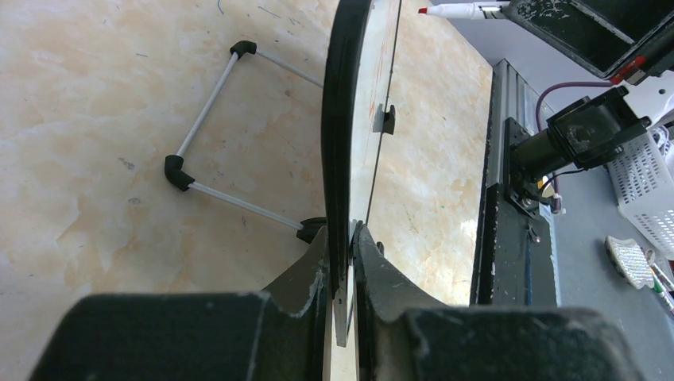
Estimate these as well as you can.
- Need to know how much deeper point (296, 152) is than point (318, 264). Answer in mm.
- Approximately 194 millimetres.
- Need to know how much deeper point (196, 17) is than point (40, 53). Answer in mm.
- Approximately 84 millimetres.
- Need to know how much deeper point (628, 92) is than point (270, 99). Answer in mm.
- Approximately 105 millimetres.
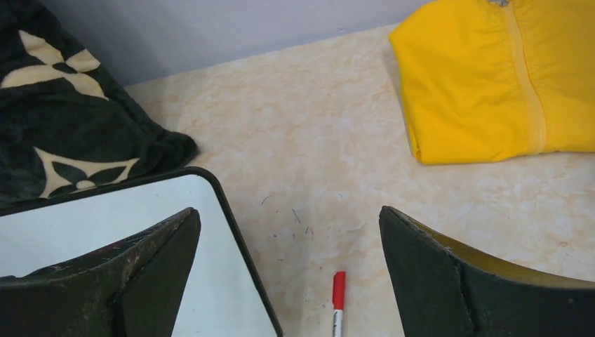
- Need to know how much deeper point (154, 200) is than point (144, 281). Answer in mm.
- Approximately 145 millimetres.
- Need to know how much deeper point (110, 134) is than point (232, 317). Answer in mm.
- Approximately 198 millimetres.
